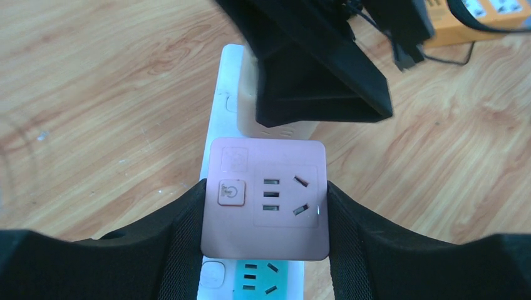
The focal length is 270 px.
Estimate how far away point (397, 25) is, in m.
0.092
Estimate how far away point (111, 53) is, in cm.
25.1
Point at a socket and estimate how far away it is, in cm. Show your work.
Position in the image: (266, 209)
Edges: (264, 259), (267, 139)
Size in the image = √((267 - 264)² + (259 - 139)²) = 120 px
True size ≈ 5.6 cm
Distance = focal length · true size / size in the image = 270 · 5.6 / 120 = 12.6 cm
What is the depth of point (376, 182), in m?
0.241
